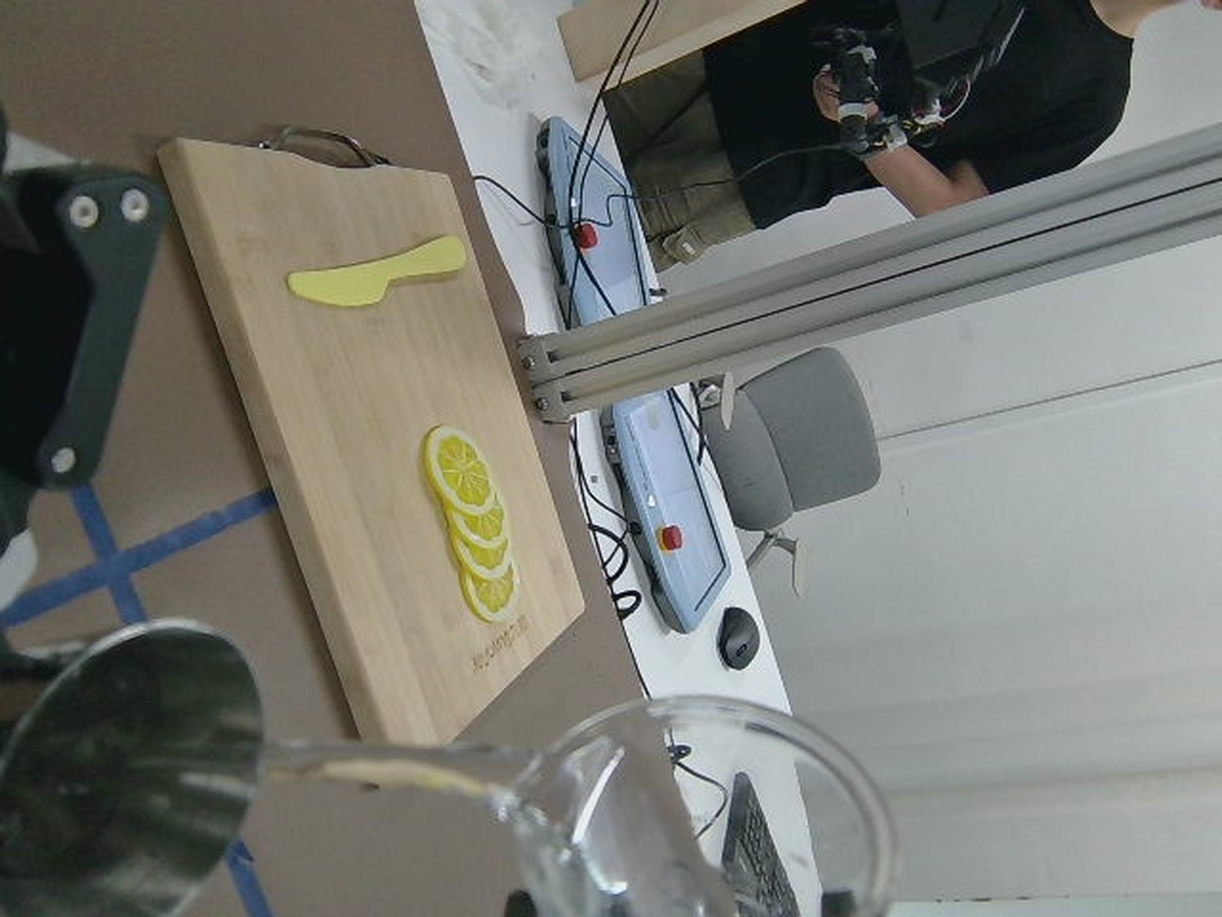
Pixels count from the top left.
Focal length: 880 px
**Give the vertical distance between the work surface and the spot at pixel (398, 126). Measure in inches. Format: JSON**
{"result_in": 0.0}

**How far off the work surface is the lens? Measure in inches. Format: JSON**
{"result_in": 13.1}

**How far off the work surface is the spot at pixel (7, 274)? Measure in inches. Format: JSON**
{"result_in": 7.0}

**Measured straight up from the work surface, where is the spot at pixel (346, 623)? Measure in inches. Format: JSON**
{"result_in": 0.6}

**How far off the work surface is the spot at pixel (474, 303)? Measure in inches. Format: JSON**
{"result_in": 0.6}

